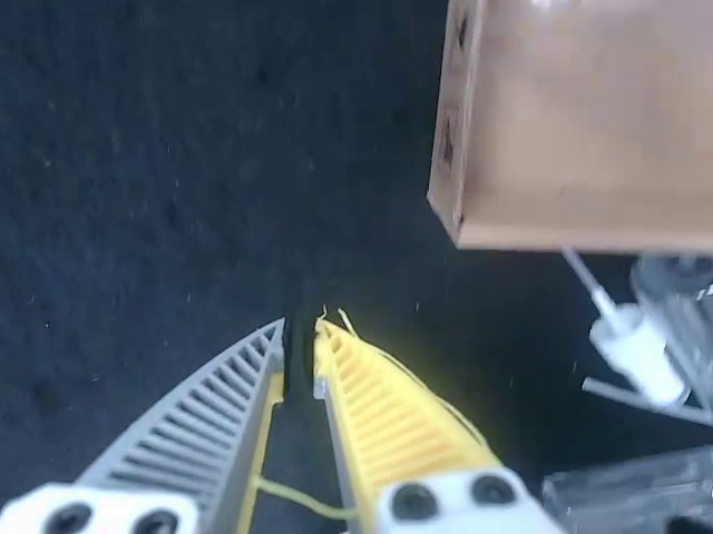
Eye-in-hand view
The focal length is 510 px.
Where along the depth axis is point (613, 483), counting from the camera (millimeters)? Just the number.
225

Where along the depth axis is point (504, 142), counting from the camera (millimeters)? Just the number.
189

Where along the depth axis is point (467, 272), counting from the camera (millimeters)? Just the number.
204

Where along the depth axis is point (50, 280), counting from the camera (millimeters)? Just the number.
201

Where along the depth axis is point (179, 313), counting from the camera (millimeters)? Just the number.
208

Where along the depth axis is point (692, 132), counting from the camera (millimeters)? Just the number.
188

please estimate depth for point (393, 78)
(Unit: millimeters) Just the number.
179

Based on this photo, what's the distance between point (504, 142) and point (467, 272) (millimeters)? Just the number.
52

